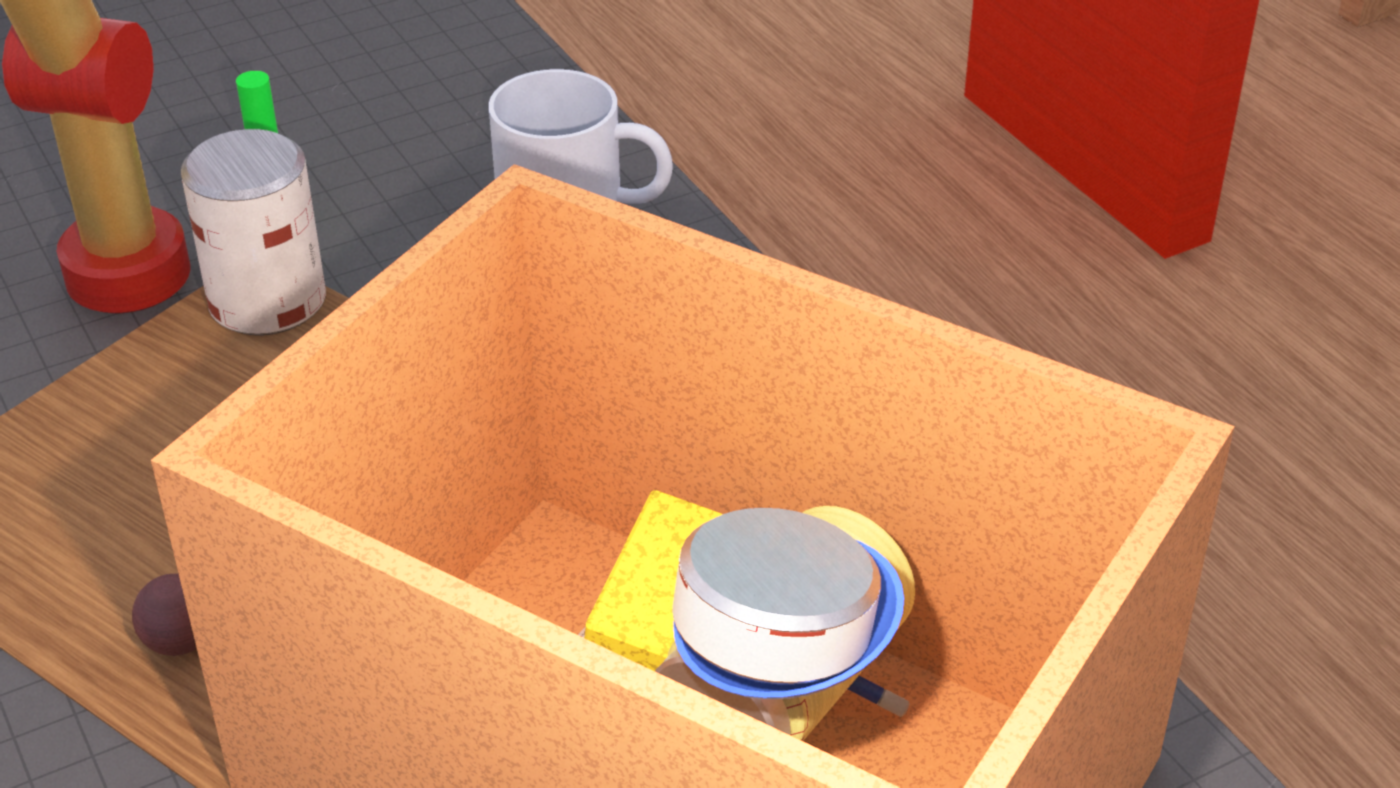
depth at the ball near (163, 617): 1.030 m
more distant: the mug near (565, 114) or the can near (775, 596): the mug
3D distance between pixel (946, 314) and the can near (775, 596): 1.592 m
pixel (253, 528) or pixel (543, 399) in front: pixel (253, 528)
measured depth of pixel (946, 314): 2.378 m
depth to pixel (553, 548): 1.113 m
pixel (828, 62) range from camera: 2.810 m
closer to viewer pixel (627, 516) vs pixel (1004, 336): pixel (627, 516)
